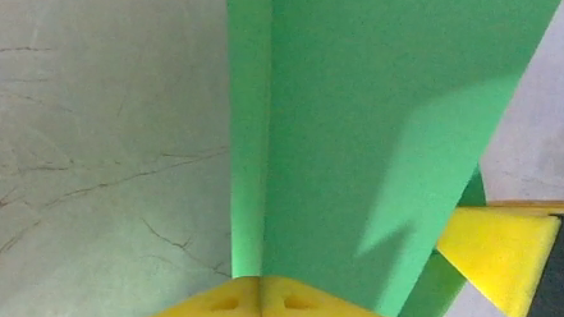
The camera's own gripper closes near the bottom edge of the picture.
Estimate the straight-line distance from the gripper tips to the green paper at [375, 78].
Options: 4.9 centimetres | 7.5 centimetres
7.5 centimetres
